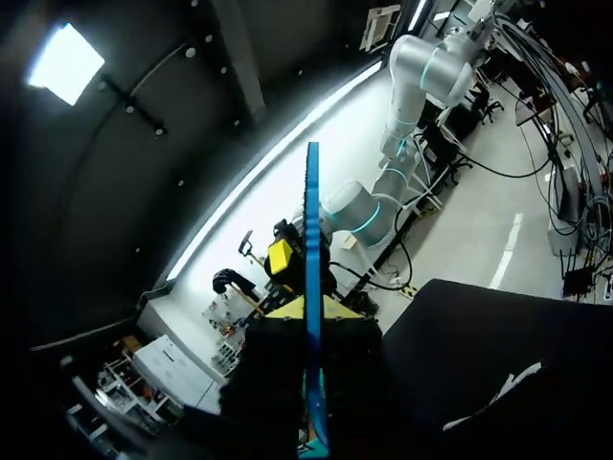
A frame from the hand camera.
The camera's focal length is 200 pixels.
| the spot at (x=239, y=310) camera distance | 118 inches |
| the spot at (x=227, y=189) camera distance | 110 inches |
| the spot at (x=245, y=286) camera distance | 96 inches |
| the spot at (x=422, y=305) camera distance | 22 inches |
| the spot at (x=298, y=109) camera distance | 126 inches |
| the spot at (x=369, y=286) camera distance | 115 inches |
